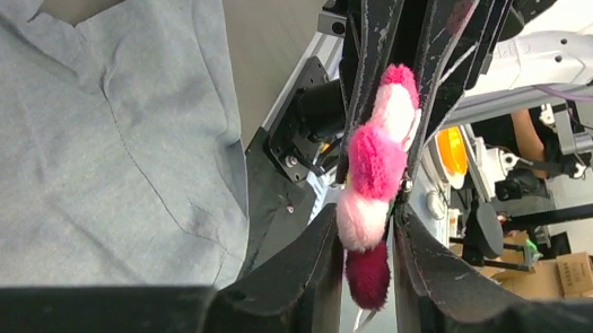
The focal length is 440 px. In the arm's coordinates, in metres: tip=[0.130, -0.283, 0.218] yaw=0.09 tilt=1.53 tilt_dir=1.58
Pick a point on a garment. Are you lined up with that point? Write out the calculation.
Garment: at (123, 181)
Where the gripper would land if it went straight down: (27, 293)
Gap right in the picture ~ 0.028 m
Gap up in the picture ~ 0.085 m
Picture right, in the arm's axes = (cos(yaw), sin(yaw)) = (cos(0.09), sin(0.09)) = (0.996, 0.090)
Picture up, in the arm's axes = (-sin(yaw), cos(yaw)) = (-0.090, 0.996)
Move = gap right * picture right + gap up * picture up = 0.028 * (0.996, 0.090) + 0.085 * (-0.090, 0.996) = (0.020, 0.087) m
Goal = tip + move = (0.130, -0.283) + (0.020, 0.087) = (0.150, -0.196) m
Distance to move = sqrt(0.020**2 + 0.087**2) = 0.089 m
Lined up (within 0.02 m)? 0.089 >= 0.02, so no
